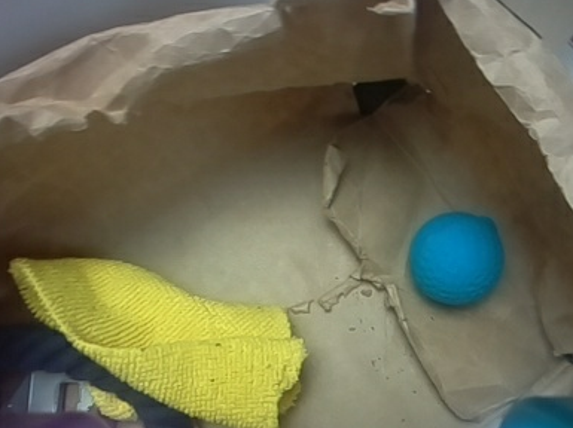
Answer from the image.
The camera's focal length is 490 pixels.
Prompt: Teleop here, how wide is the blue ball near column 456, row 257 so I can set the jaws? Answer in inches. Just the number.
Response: 1.6

